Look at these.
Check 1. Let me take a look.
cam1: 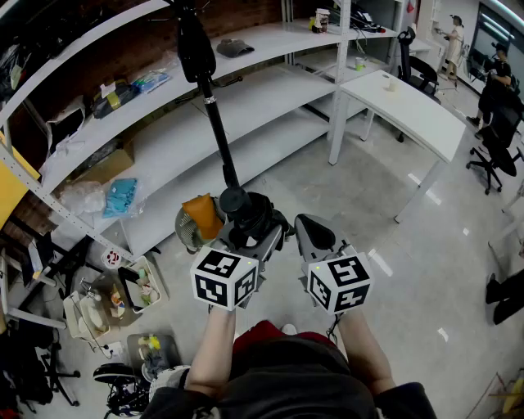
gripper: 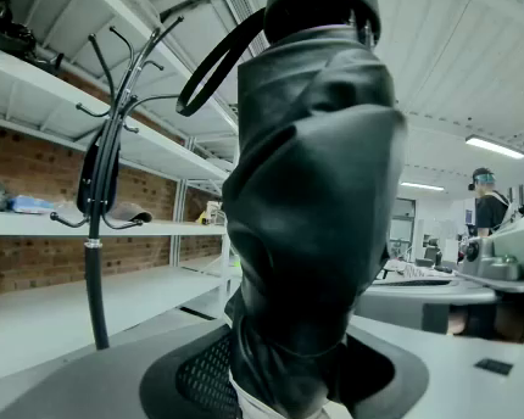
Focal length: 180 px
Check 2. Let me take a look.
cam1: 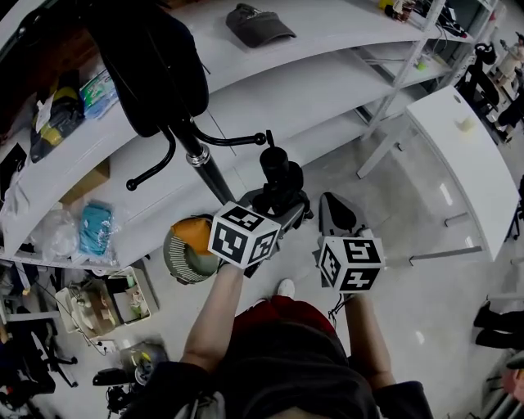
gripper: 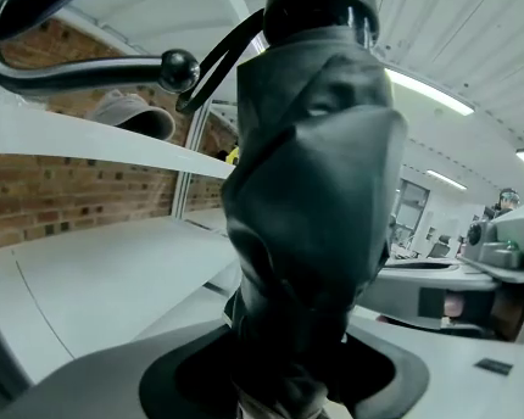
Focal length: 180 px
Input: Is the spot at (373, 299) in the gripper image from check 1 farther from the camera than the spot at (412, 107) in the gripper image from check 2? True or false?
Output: false
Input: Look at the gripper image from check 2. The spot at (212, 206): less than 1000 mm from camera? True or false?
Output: false
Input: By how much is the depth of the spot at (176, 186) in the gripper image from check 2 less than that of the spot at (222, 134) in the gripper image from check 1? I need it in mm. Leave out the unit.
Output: 374
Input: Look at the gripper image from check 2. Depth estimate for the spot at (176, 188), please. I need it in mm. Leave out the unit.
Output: 1262
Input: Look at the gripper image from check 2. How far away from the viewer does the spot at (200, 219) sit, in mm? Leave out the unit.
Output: 1401
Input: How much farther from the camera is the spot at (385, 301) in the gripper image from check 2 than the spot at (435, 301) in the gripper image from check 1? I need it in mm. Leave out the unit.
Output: 25
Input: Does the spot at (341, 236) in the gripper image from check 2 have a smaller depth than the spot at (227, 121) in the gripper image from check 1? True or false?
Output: true
